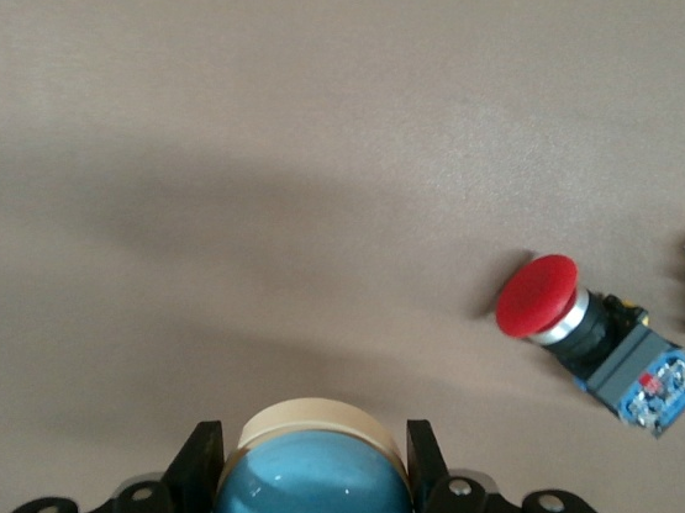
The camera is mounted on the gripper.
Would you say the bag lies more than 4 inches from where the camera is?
not in this picture
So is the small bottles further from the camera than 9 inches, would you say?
not in frame
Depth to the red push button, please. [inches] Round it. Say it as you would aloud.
seven inches
